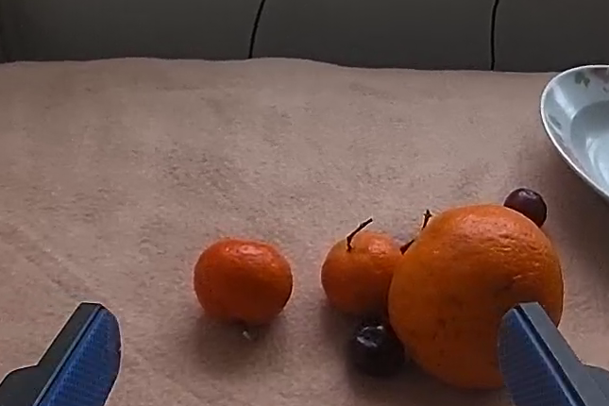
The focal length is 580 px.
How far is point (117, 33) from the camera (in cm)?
53.6
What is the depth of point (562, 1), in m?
0.547
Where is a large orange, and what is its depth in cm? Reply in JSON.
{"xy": [475, 262], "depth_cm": 20.0}
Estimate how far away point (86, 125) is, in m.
0.342
